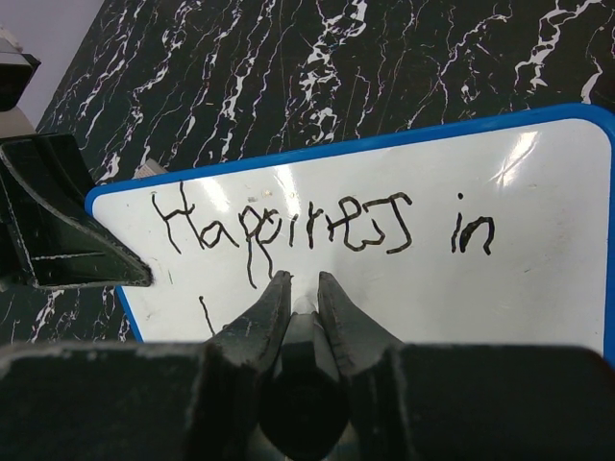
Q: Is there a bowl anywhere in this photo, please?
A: No, there is no bowl in this photo.
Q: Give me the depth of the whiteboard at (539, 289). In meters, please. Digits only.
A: 0.174
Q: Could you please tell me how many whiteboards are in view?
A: There is one whiteboard in view.
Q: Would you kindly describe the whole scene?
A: A white board with a blue border lies on a dark, marble-like surface with white veins, and it has dark handwriting on it. Black gripper parts fill the bottom of the view, and another black, jaw-like object reaches over the board from the left.
